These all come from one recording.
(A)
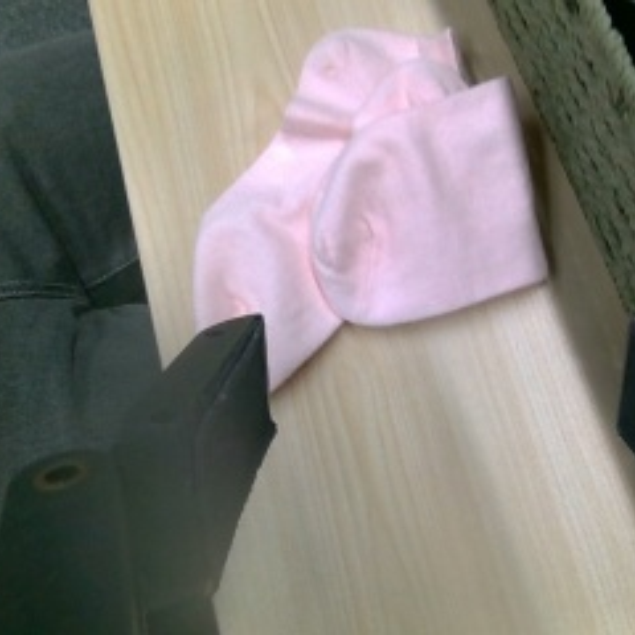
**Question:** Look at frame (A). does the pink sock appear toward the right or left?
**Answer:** Right

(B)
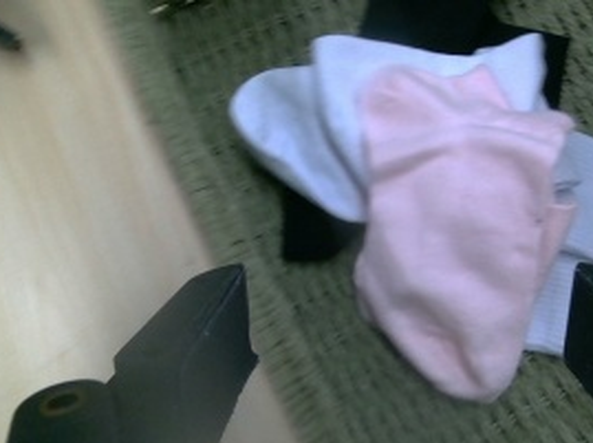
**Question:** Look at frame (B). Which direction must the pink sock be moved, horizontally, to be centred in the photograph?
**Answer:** Left

